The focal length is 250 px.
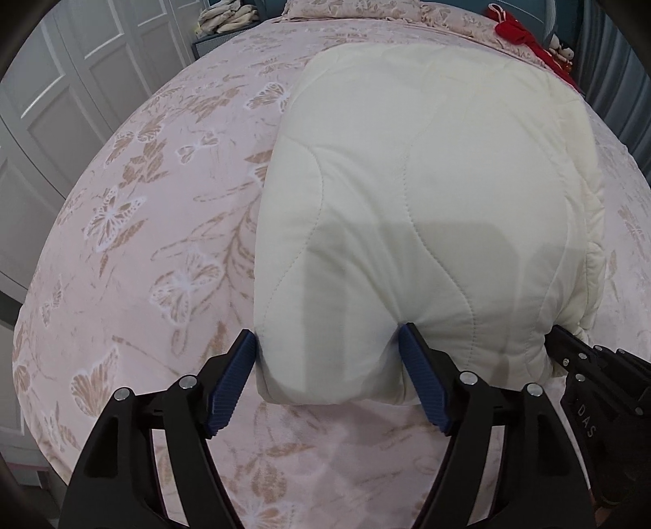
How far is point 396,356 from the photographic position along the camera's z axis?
0.366 ft

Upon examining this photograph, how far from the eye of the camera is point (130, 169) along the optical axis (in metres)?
0.27

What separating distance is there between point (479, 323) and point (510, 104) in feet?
0.44

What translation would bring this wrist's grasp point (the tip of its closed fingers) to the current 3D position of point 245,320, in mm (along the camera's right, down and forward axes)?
(-57, 5, 40)

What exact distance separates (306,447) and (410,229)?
14.2cm

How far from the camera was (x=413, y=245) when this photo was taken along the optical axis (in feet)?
0.34

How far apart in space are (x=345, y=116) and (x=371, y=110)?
0.01 m

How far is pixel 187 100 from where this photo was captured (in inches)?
14.12

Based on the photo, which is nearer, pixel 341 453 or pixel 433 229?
pixel 433 229

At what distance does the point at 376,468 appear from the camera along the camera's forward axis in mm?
118

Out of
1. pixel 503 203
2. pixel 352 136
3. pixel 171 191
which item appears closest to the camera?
pixel 503 203

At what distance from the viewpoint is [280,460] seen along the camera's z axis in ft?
0.41

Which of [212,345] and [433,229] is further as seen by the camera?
[212,345]

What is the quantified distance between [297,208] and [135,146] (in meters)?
0.41

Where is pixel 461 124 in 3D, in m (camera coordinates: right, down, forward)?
(0.070, -0.072, 0.101)

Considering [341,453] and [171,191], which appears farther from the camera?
[171,191]

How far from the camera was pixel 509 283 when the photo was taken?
3.65 inches

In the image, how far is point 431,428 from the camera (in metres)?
0.13

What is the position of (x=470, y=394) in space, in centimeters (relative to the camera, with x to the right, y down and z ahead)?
(4.6, 4.2, 6.2)

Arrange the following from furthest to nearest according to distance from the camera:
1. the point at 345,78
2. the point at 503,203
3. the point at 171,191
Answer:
the point at 171,191, the point at 345,78, the point at 503,203

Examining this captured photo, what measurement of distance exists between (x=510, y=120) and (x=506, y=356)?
13.1 cm

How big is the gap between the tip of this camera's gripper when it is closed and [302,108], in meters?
0.14

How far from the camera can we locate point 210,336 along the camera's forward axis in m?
0.17

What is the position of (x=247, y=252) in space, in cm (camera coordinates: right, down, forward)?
(-6.3, -0.9, 19.6)

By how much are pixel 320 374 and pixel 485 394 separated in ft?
0.23

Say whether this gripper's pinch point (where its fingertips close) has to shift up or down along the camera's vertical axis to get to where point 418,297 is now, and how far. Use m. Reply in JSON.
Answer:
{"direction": "up", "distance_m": 0.020}

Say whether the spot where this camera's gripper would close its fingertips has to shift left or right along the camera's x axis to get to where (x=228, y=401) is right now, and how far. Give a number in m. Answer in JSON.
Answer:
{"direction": "left", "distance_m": 0.035}
